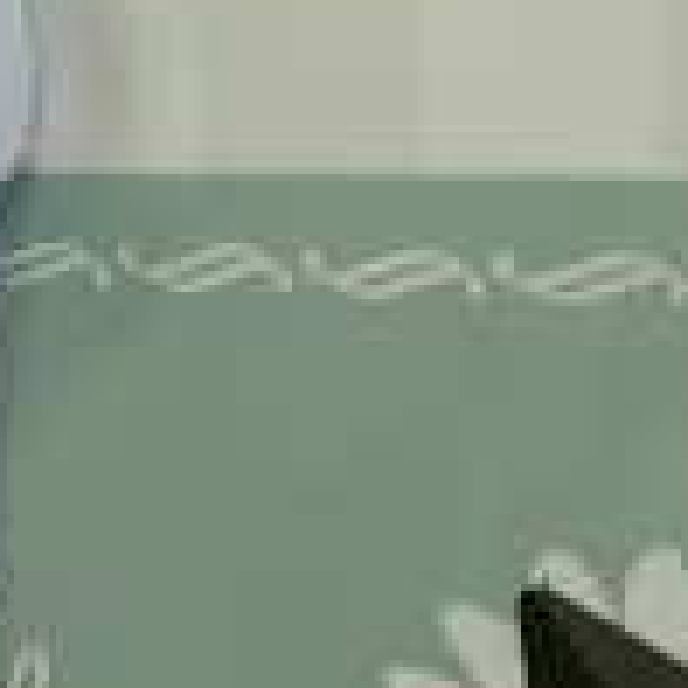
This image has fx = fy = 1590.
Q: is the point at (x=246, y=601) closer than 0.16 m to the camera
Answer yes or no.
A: no
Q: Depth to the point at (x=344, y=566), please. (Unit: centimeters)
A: around 31.9 cm
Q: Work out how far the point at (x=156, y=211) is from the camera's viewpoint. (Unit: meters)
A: around 0.299 m
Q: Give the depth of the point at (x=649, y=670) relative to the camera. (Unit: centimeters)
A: around 17.0 cm
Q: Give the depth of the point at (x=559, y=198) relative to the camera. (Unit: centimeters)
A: around 28.3 cm
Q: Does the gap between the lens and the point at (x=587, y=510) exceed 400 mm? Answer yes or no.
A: no
